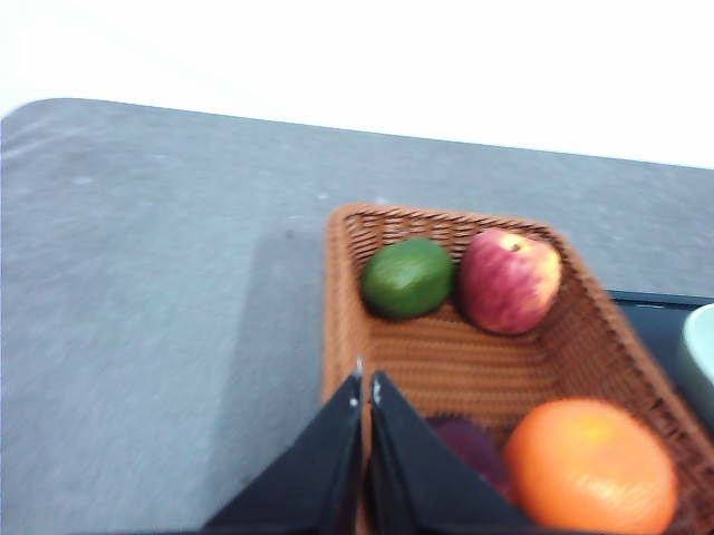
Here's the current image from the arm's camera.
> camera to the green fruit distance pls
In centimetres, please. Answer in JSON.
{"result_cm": 35.2}
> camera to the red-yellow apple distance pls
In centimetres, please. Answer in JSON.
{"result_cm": 34.6}
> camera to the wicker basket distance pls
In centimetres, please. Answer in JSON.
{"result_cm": 35.9}
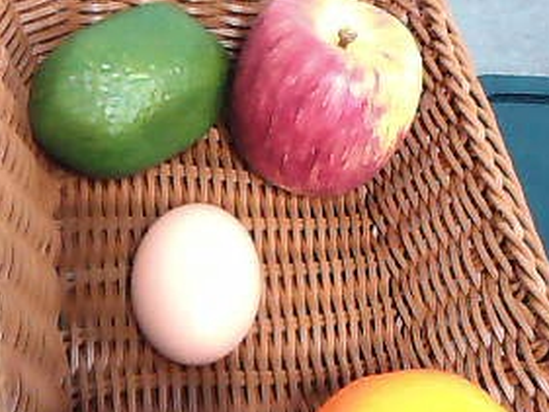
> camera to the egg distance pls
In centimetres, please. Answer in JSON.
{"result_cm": 28.7}
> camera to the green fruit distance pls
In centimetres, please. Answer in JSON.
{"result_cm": 30.2}
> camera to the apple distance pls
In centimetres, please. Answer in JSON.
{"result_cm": 30.9}
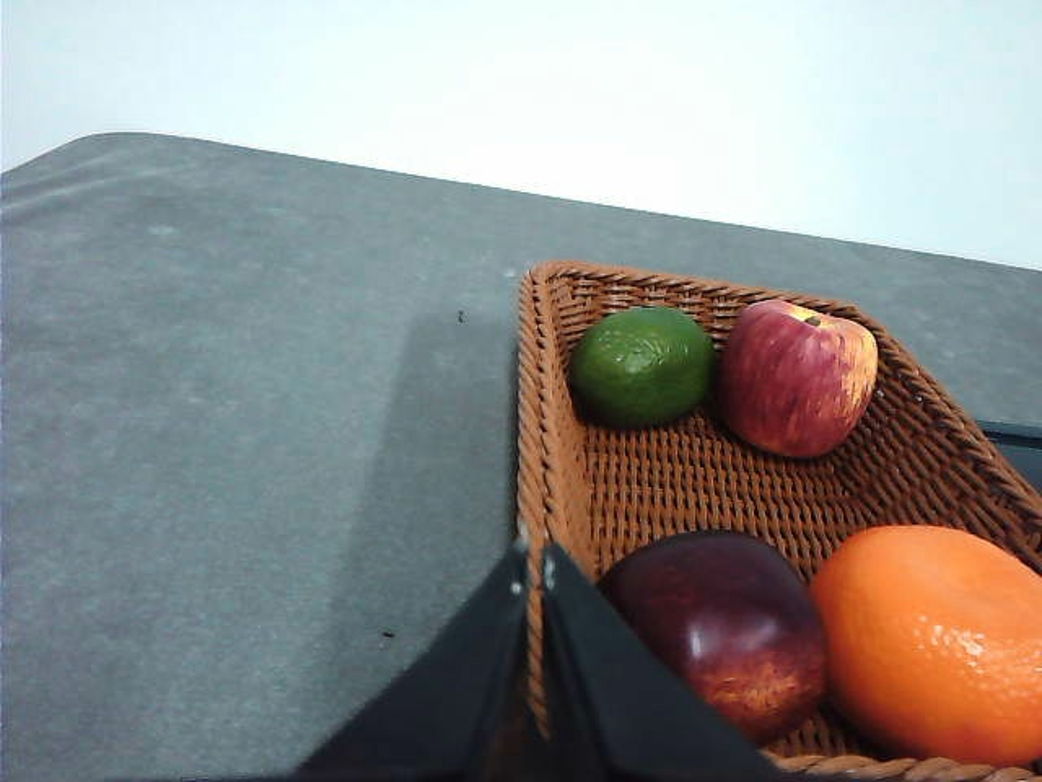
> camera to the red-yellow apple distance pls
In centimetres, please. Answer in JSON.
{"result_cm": 33.2}
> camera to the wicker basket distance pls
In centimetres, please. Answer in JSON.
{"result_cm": 25.6}
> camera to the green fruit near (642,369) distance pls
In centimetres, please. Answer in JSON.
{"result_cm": 33.6}
